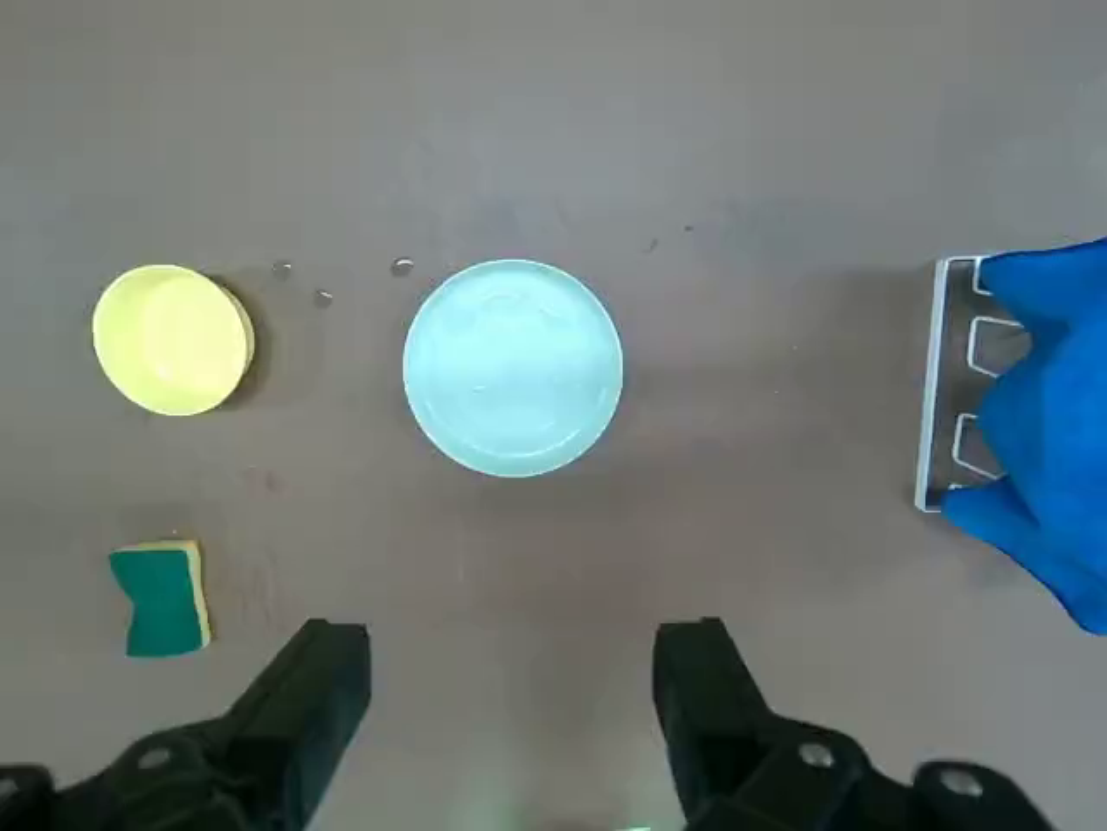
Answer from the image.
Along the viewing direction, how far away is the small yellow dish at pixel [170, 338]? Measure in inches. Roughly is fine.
22 in

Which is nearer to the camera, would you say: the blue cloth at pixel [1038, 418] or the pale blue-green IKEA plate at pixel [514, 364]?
The blue cloth

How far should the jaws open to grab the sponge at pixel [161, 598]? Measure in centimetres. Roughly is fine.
7 cm

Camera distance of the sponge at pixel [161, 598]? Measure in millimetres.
598 mm

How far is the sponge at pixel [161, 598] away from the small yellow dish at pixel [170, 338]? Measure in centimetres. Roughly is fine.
23 cm

